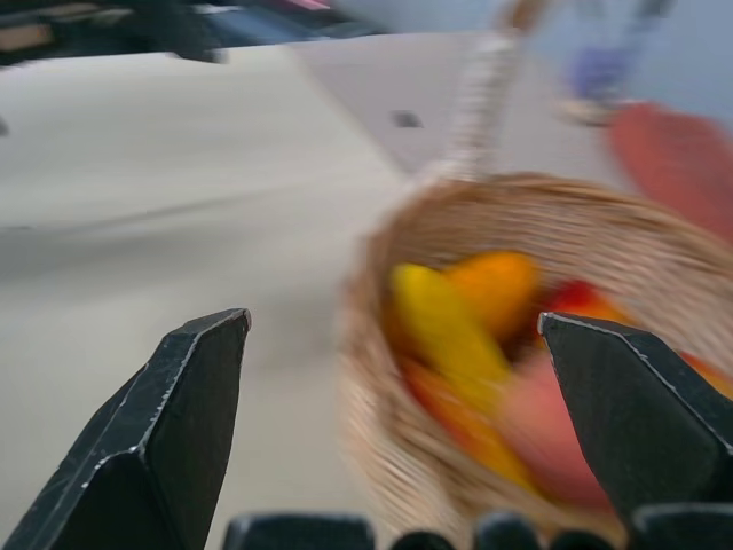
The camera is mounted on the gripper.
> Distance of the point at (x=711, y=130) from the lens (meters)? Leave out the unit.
0.512
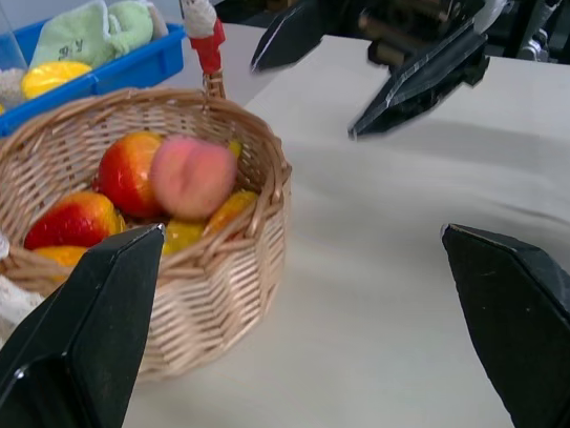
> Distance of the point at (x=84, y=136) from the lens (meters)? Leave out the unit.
0.326
